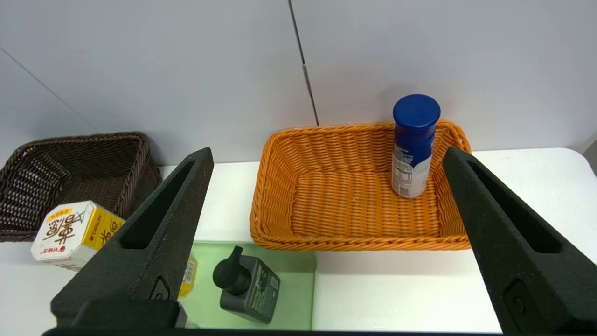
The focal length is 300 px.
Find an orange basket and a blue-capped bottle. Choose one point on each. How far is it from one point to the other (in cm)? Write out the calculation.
Orange basket: pixel (328, 206), depth ≈ 48.7 cm
Blue-capped bottle: pixel (415, 112), depth ≈ 33.0 cm
Offset in the image plane ≈ 14.5 cm
Depth offset = 48.7 − 33.0 = 15.7 cm
Straight-line distance = √(offset in the image plane² + depth offset²) = √(14.5² + 15.7²) = 21.4 cm
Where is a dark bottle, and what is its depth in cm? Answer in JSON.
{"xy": [245, 278], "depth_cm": 33.4}
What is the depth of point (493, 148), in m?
0.495
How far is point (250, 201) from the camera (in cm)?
53.8
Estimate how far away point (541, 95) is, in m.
0.397
